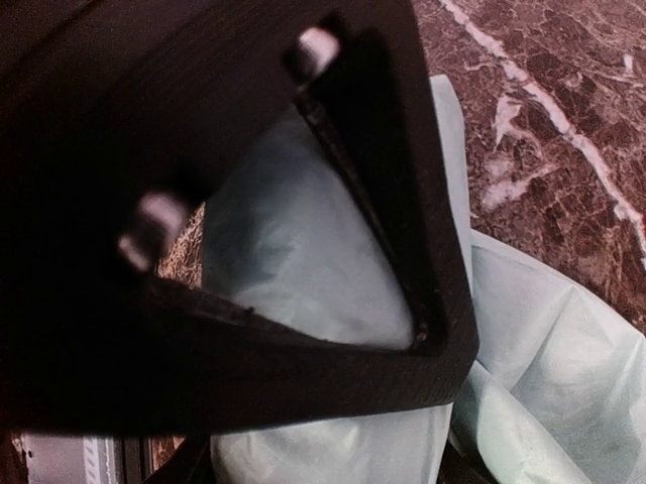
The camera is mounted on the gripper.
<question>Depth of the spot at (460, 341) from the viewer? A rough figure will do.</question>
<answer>6 centimetres</answer>
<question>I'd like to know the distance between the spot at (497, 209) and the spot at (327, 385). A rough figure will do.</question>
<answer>8 centimetres</answer>
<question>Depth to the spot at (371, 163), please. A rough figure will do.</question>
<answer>5 centimetres</answer>
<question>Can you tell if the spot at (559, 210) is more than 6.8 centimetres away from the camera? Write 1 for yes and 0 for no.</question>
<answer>1</answer>
